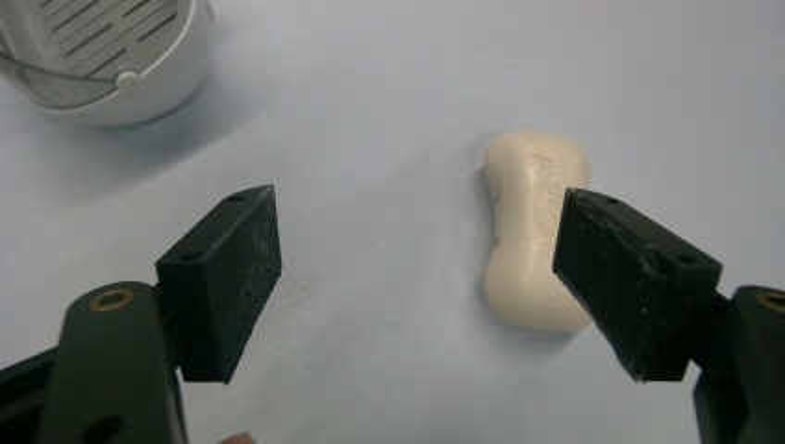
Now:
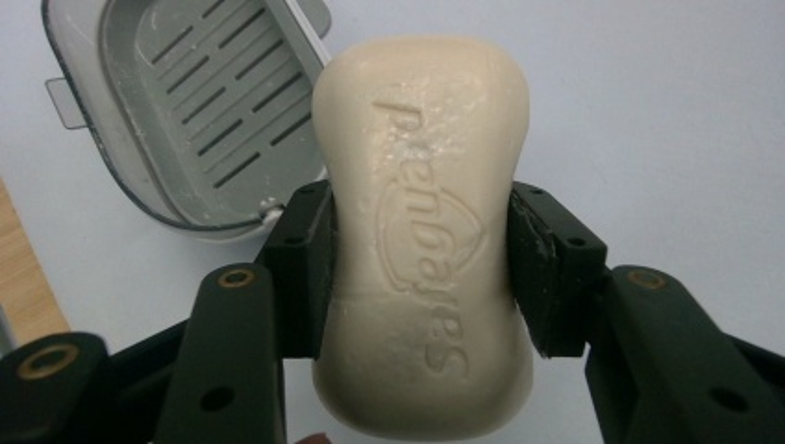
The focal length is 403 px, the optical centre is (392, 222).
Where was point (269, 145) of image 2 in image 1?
[136, 41]
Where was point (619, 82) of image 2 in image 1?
[453, 34]
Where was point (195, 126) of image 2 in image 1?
[65, 31]
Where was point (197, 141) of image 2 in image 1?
[65, 43]
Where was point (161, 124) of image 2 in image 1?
[30, 30]
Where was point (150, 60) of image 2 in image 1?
out of view
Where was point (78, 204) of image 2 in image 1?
out of view
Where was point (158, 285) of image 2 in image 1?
[8, 193]
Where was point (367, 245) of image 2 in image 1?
moved
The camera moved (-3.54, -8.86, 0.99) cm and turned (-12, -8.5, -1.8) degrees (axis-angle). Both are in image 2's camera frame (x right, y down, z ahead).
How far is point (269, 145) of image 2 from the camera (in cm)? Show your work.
Match in image 1: (136, 41)
Lens distortion: small
With the camera's turn undone = (136, 41) rotated by (12, 8.5, 1.8) degrees = (195, -59)
Parallax in y = -59 − 145 = -204 px
Pixels from centre = -59 − 222 = -281 px
Depth = (focal length × move down − pixels from centre × move ahead) / parallax = (403 × (-8.86) − (-281) × 0.99) / (-204) = (-3570.58 − (-278.19)) / (-204) = -3292.39 / (-204) = 16.1 cm
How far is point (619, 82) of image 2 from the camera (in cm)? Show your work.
Match in image 1: (453, 34)
Lens distortion: small
With the camera's turn undone = (453, 34) rotated by (12, 8.5, 1.8) degrees = (538, -89)
Parallax in y = -89 − 82 = -171 px
Pixels from centre = -89 − 222 = -311 px
Depth = (focal length × move down − pixels from centre × move ahead) / parallax = (403 × (-8.86) − (-311) × 0.99) / (-171) = (-3570.58 − (-307.89)) / (-171) = -3262.69 / (-171) = 19.1 cm
